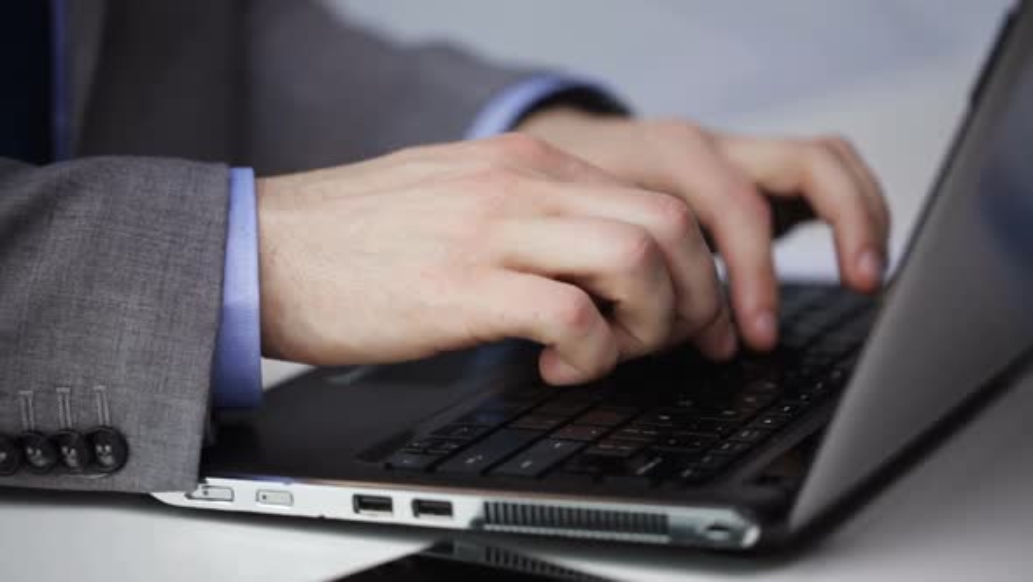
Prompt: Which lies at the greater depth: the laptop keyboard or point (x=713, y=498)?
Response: the laptop keyboard

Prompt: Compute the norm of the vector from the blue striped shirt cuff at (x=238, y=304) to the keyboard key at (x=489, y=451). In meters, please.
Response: 0.11 meters

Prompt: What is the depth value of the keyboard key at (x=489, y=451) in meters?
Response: 0.59 meters

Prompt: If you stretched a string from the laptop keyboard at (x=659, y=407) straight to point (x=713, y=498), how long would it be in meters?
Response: 0.11 meters

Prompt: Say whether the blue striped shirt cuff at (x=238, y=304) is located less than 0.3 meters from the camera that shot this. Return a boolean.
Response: false

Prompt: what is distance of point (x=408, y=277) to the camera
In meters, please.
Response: 0.65 meters

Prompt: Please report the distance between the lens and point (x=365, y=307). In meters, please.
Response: 0.65 meters

